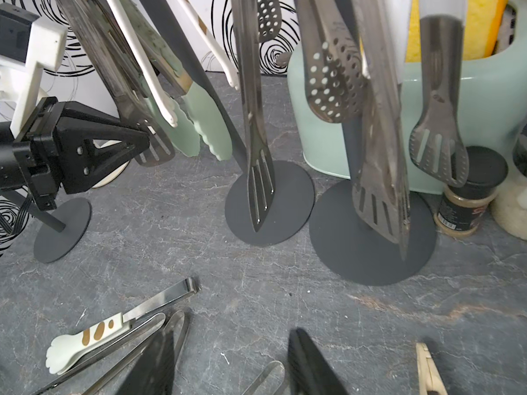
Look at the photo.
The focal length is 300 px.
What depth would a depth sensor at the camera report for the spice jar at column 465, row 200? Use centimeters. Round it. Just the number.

27

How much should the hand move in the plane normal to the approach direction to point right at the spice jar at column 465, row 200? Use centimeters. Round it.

21 to the right, 5 down

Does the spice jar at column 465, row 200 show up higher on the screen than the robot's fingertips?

yes

